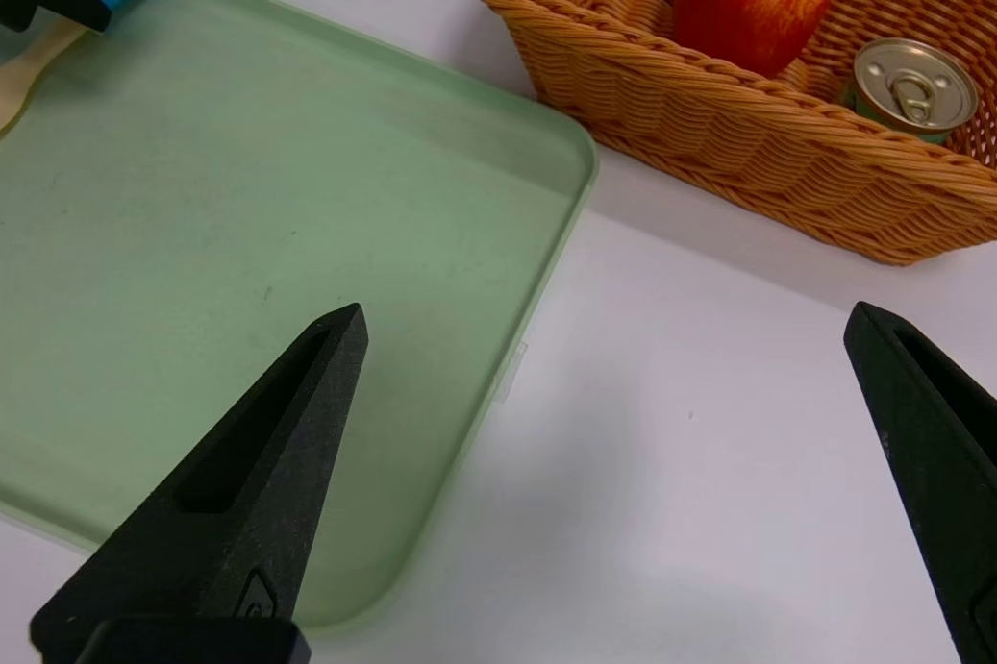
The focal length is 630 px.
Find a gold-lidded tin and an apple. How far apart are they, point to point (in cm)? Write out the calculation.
Gold-lidded tin: at (910, 89), depth ≈ 32.4 cm
Apple: at (752, 32), depth ≈ 31.3 cm
Gap in the image plane ≈ 9.0 cm
Depth gap = 32.4 - 31.3 = 1.1 cm
Straight-line distance = √(gap in the image plane² + depth gap²) = √(9.0² + 1.1²) = 9.1 cm
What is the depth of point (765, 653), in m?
0.232
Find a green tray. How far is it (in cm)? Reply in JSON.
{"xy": [252, 174], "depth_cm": 29.5}
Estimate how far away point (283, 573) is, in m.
0.082
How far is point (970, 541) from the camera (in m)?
0.077
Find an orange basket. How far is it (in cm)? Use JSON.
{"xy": [897, 198], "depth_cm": 27.5}
